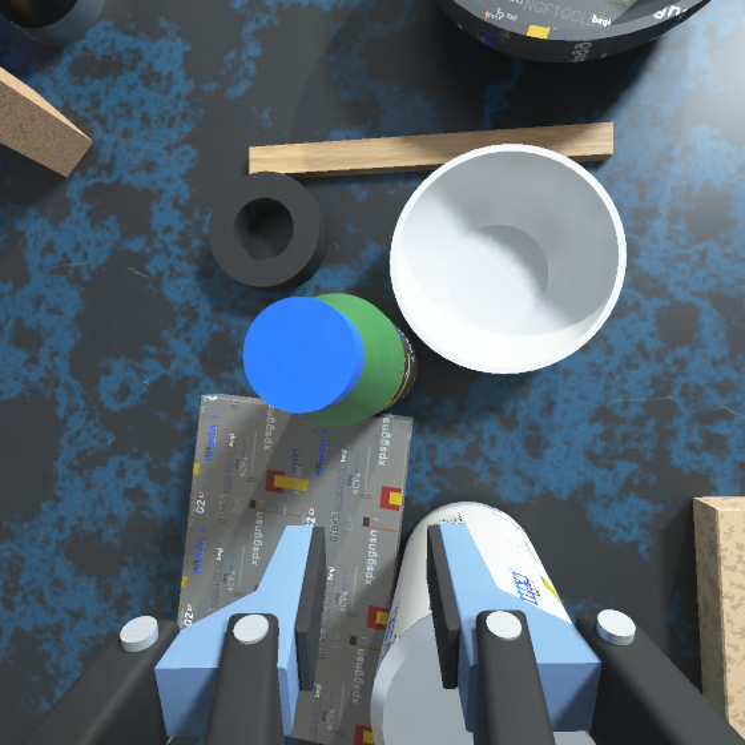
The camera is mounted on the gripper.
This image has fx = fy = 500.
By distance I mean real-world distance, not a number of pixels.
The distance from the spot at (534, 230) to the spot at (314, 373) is 168 mm.
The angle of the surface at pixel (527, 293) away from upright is 90°.
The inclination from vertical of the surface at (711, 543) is 1°.
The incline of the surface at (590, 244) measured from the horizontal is 57°.
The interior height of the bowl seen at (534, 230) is 35 mm.
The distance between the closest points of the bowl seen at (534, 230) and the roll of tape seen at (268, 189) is 42 mm.
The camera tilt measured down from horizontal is 82°.
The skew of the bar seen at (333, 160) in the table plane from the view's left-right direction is 0°.
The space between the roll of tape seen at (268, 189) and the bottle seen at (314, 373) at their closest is 36 mm.
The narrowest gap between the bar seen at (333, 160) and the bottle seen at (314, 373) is 79 mm.
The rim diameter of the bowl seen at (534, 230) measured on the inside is 94 mm.
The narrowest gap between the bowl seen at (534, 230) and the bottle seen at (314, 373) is 5 mm.
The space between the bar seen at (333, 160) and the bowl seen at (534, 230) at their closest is 16 mm.
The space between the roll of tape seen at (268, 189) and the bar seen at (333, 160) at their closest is 3 mm.
